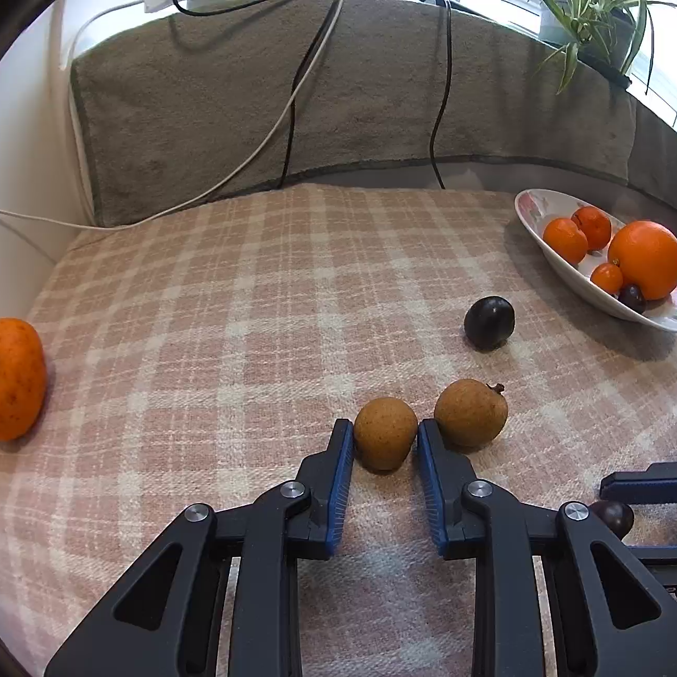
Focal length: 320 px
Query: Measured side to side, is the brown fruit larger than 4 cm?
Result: No.
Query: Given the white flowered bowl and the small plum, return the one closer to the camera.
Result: The small plum.
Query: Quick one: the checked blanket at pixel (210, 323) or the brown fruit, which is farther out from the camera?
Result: The checked blanket.
